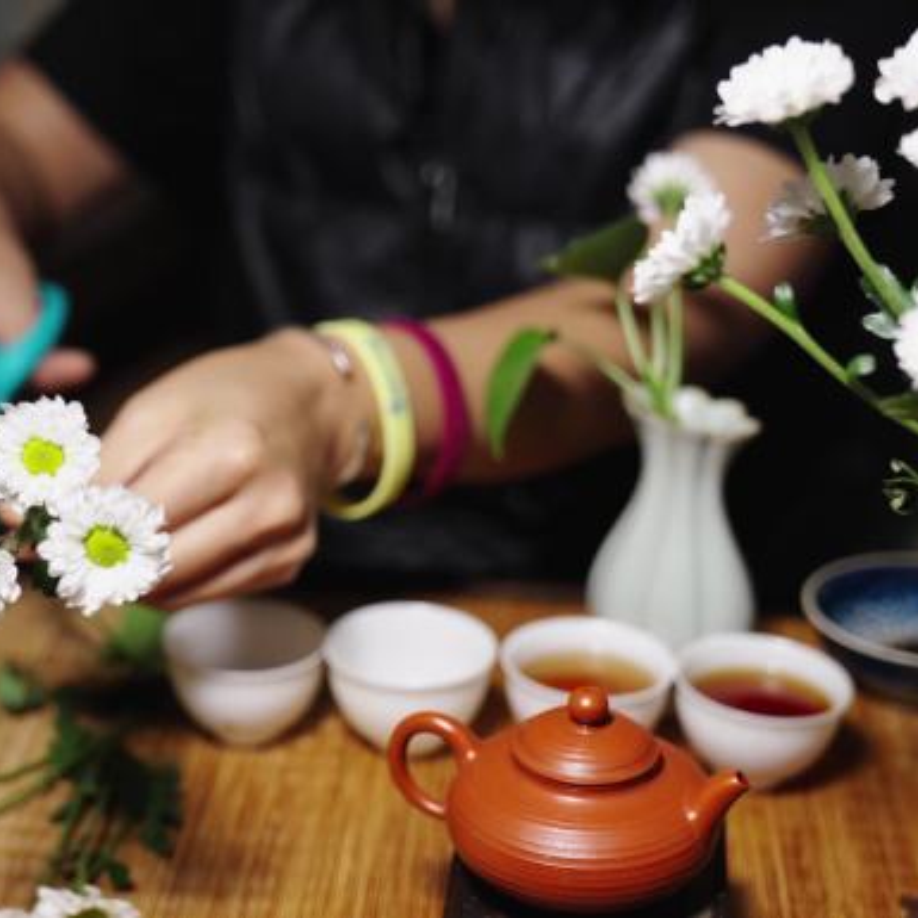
[request] wondering how long the orange clay teapot at (575, 807) is
A. 10.8 centimetres
B. 5.6 centimetres
C. 2.9 centimetres
D. 20.7 centimetres
[reply] A
[request] Longest visible extent of the yellow bracelet at (385, 416)?
A. 7.4 centimetres
B. 11.8 centimetres
[reply] A
[request] What's the camera depth reading for the orange clay teapot at (575, 807)?
A. 47.2 centimetres
B. 80.3 centimetres
C. 136.8 centimetres
[reply] B
[request] Give me a length estimate for the white ceramic vase at (678, 525).
A. 10.1 centimetres
B. 6.6 centimetres
[reply] A
[request] How long is the pink bracelet at (449, 404) physically?
A. 1.6 centimetres
B. 0.8 centimetres
C. 6.5 centimetres
D. 3.3 centimetres
[reply] C
[request] What is the depth value of the pink bracelet at (449, 404)?
A. 32.2 centimetres
B. 68.9 centimetres
C. 100.9 centimetres
D. 47.1 centimetres
[reply] C
